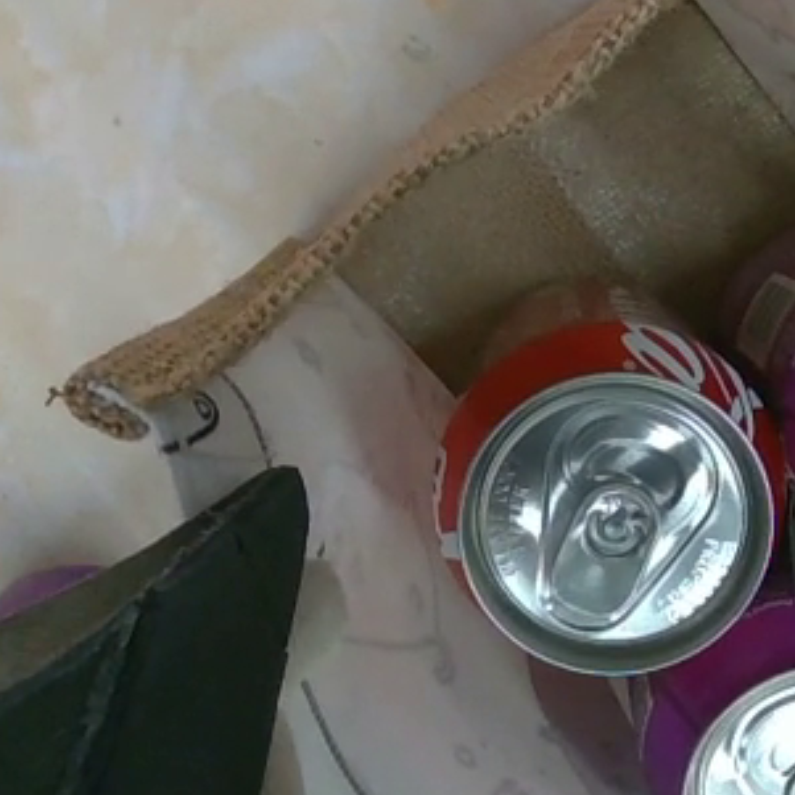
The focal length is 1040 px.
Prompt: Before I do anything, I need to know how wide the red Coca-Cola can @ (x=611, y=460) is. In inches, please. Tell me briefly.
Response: The red Coca-Cola can @ (x=611, y=460): about 2.4 in.

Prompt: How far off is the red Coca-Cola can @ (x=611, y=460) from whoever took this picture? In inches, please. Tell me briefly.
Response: The red Coca-Cola can @ (x=611, y=460) sits about 6.9 in away.

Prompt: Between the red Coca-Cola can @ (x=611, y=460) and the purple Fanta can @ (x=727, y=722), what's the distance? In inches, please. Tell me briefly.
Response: Around 2.1 in, point to point.

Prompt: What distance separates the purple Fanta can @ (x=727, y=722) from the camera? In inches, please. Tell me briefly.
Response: Looks like 7.3 in.

